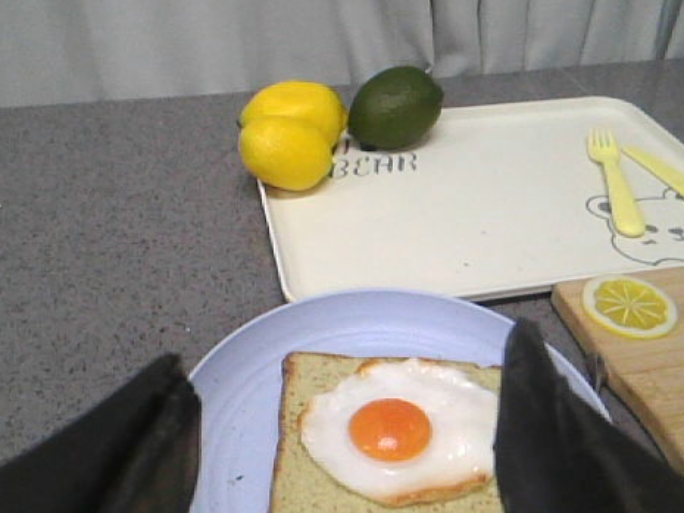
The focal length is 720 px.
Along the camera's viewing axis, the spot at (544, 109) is 70.1 centimeters out.
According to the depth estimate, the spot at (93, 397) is 41.4 centimeters from the camera.
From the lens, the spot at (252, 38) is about 71.5 centimeters away.
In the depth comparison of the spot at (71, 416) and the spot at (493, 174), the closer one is the spot at (71, 416).
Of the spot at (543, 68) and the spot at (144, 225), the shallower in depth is the spot at (144, 225).
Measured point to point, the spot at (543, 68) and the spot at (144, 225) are 49.2 centimeters apart.
